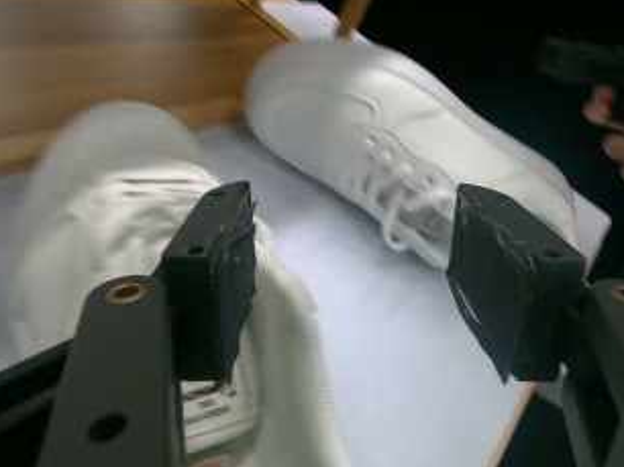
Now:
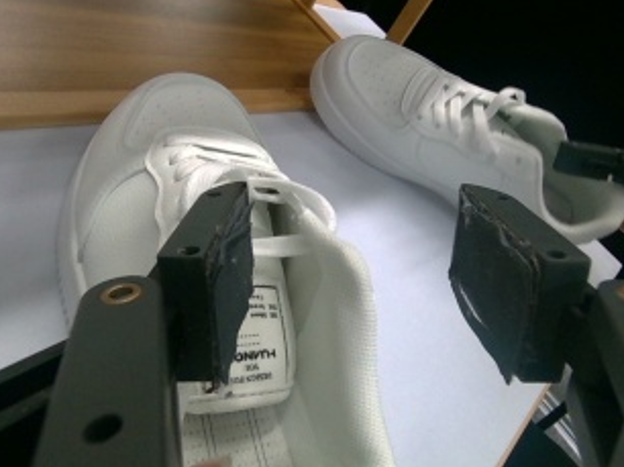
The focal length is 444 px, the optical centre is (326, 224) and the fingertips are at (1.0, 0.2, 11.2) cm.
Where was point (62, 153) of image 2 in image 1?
out of view
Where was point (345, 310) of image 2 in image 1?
[288, 336]
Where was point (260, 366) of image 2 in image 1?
[215, 400]
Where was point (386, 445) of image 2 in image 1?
[349, 466]
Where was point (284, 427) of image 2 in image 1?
[257, 455]
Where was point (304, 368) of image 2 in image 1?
[267, 392]
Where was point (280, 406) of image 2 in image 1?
[249, 435]
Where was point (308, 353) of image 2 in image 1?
[269, 378]
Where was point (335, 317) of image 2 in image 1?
[281, 342]
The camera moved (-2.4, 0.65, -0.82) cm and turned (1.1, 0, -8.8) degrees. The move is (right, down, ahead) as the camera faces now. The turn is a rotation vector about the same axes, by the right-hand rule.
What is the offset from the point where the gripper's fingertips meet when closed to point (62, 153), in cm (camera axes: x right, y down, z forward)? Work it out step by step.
In image 1: out of view, so can't triangulate
Depth by eye ≈ 24.4 cm
Right of the camera ≈ -14.7 cm
Down from the camera ≈ -3.9 cm
Offset = (right, down, depth) - fingertips = (-14.7, -3.9, 24.4) - (1.0, 0.2, 11.2) = (-15.7, -4.1, 13.2) cm
Between the fingers? no
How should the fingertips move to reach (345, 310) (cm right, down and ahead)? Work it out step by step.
In image 1: (288, 336)
Lens distortion: small
With the camera's turn undone = (288, 336) rotated by (-1.1, 0, 8.8) degrees = (270, 338)
Shift in x = 270 - 345 = -75 px
Pixels from centre = 270 - 326 = -56 px
Depth = (focal length × move right - pixels from centre × move ahead) / shift = (444 × (-2.4) - (-56) × (-0.82)) / (-75) = (-1065.6 - 45.92) / (-75) = -1111.52 / (-75) = 14.8 cm
Right of the camera = (x - centre x) × depth / focal length = (345 - 326) × 14.8 / 444 = 0.6 cm
Down from the camera = (y - centre y) × depth / focal length = (310 - 224) × 14.8 / 444 = 2.9 cm
Offset = (right, down, depth) - fingertips = (0.6, 2.9, 14.8) - (1.0, 0.2, 11.2) = (-0.4, 2.7, 3.6) cm
Between the fingers? no
